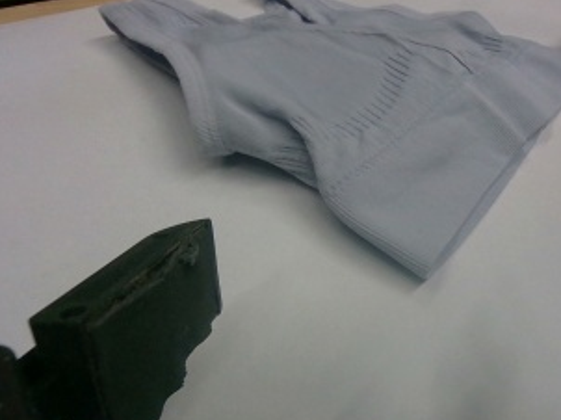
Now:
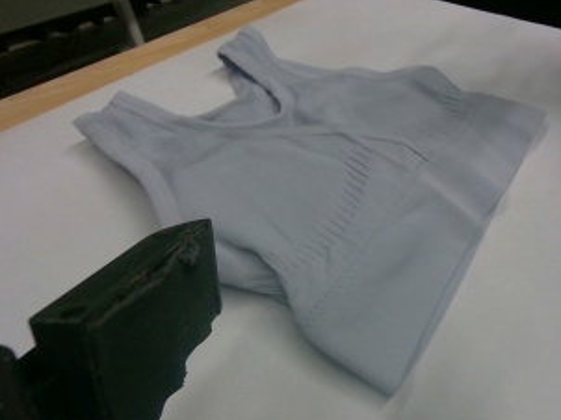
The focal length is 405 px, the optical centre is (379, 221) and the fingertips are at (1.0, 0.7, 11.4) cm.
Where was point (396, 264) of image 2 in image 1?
[434, 160]
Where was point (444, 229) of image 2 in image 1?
[486, 139]
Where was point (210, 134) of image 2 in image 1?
[242, 26]
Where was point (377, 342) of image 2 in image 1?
[409, 225]
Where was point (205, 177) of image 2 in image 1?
[234, 55]
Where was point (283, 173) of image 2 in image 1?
[317, 63]
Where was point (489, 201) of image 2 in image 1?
[533, 125]
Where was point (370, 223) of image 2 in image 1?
[408, 116]
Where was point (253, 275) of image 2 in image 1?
[277, 145]
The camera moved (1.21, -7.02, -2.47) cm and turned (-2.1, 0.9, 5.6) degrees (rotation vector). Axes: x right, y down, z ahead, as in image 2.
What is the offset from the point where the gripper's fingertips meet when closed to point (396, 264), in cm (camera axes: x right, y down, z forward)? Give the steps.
Match in image 1: (434, 160)
Lens distortion: small
With the camera's turn undone = (434, 160) rotated by (2.1, -0.9, -5.6) degrees = (421, 140)
Parallax in y = 140 − 264 = -124 px
Pixels from centre = 140 − 221 = -81 px
Depth = (focal length × move down − pixels from centre × move ahead) / parallax = (405 × (-7.02) − (-81) × (-2.47)) / (-124) = (-2843.1 − 200.07) / (-124) = -3043.17 / (-124) = 24.5 cm
Right of the camera = (x − centre x) × depth / focal length = (396 − 379) × 24.5 / 405 = 1.0 cm
Down from the camera = (y − centre y) × depth / focal length = (264 − 221) × 24.5 / 405 = 2.6 cm
Offset = (right, down, depth) − fingertips = (1.0, 2.6, 24.5) − (1.0, 0.7, 11.4) = (0.0, 1.9, 13.1) cm
Between the fingers? no
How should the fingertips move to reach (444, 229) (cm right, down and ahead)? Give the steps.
Match in image 1: (486, 139)
Lens distortion: small
With the camera's turn undone = (486, 139) rotated by (2.1, -0.9, -5.6) degrees = (471, 114)
Parallax in y = 114 − 229 = -115 px
Pixels from centre = 114 − 221 = -107 px
Depth = (focal length × move down − pixels from centre × move ahead) / parallax = (405 × (-7.02) − (-107) × (-2.47)) / (-115) = (-2843.1 − 264.29) / (-115) = -3107.39 / (-115) = 27.0 cm
Right of the camera = (x − centre x) × depth / focal length = (444 − 379) × 27.0 / 405 = 4.3 cm
Down from the camera = (y − centre y) × depth / focal length = (229 − 221) × 27.0 / 405 = 0.5 cm
Offset = (right, down, depth) − fingertips = (4.3, 0.5, 27.0) − (1.0, 0.7, 11.4) = (3.3, -0.2, 15.6) cm
Between the fingers? no
